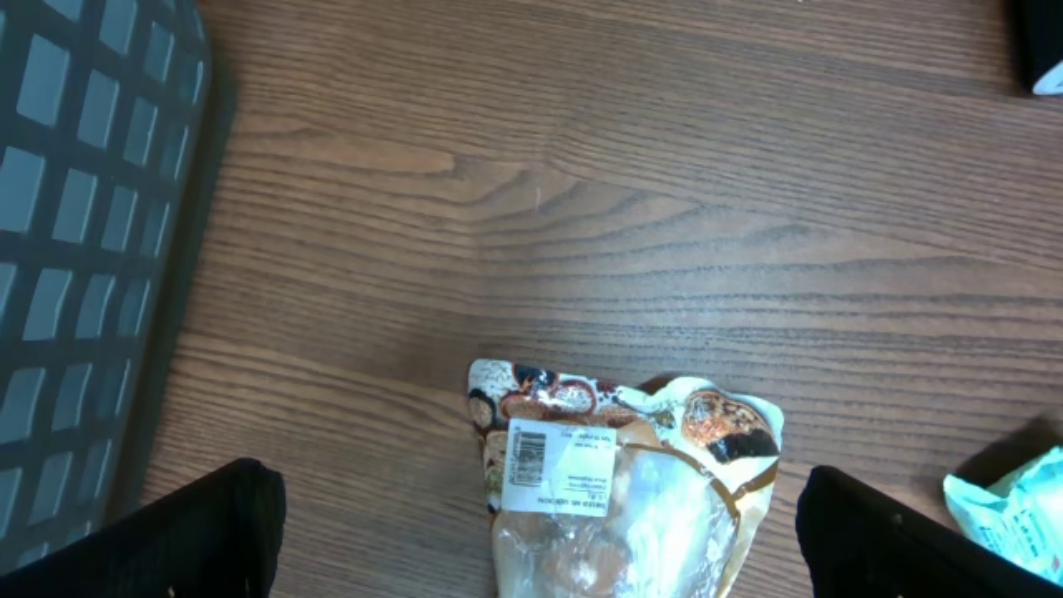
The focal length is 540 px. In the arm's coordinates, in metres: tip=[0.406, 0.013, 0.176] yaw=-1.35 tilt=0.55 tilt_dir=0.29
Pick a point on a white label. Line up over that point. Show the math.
White label: pixel (558, 455)
Where the gripper would land: (545, 404)
Gap right in the image ≈ 0.006 m
Gap up in the image ≈ -0.022 m
Image right, in the arm's axes = (cos(yaw), sin(yaw)) = (cos(-1.35), sin(-1.35)) = (0.219, -0.976)
Image up, in the arm's axes = (-sin(yaw), cos(yaw)) = (0.976, 0.219)
Move = gap right × image right + gap up × image up = 0.006 × (0.219, -0.976) + (-0.022) × (0.976, 0.219) = (-0.020, -0.011) m
Target = tip + move = (0.406, 0.013) + (-0.020, -0.011) = (0.386, 0.002) m
Distance to move = √((-0.020)² + (-0.011)²) = 0.023 m
Lined up already (within 0.02 m)? 0.023 ≥ 0.02, so no
